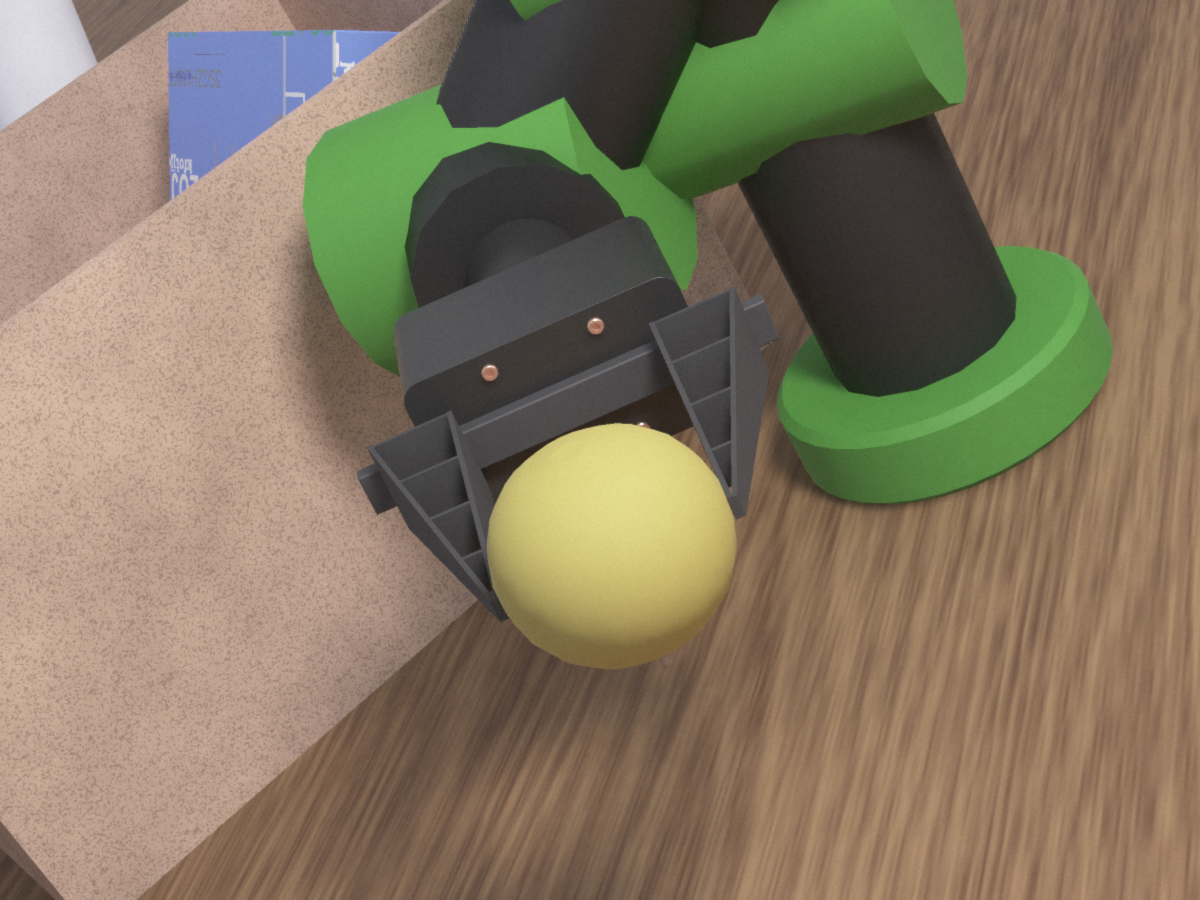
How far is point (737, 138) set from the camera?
0.776 meters

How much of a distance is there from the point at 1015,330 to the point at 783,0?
171 millimetres

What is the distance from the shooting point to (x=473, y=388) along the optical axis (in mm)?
634

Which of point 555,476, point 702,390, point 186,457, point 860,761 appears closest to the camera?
point 555,476

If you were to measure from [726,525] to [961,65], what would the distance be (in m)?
0.331

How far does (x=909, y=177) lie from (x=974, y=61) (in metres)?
0.389

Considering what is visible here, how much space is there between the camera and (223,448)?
0.856m

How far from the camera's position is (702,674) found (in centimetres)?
80.6

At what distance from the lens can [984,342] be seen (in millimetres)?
827

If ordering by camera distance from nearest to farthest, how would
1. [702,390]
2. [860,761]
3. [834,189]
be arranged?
[702,390] → [860,761] → [834,189]

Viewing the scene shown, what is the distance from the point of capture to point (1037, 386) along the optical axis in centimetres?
80.8

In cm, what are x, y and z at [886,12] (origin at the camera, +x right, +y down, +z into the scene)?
(9.8, -14.9, 73.4)

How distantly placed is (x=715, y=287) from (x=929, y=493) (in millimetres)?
194

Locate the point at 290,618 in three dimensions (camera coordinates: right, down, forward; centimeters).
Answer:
(-12.7, 6.9, 88.4)

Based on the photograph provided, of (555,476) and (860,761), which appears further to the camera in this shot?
(860,761)

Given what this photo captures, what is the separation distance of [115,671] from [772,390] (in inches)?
12.34

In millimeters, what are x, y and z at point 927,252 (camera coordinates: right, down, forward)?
(123, -74, 806)

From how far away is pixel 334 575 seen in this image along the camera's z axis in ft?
2.927

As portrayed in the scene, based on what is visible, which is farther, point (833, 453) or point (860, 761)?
point (833, 453)

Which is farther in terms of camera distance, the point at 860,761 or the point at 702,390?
the point at 860,761

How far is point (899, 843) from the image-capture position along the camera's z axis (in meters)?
0.679

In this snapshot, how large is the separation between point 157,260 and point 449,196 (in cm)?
16.1

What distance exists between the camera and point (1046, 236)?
95.9cm
